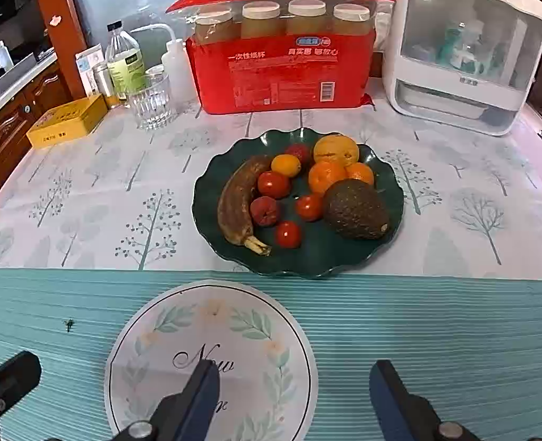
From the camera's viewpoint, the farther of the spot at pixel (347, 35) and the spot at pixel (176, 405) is the spot at pixel (347, 35).
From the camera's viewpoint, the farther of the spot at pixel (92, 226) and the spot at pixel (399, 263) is the spot at pixel (92, 226).
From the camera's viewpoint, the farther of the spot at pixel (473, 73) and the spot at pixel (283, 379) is the spot at pixel (473, 73).
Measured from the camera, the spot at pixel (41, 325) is 11.7 inches away.
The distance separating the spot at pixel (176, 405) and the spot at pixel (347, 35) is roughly 19.3 inches.
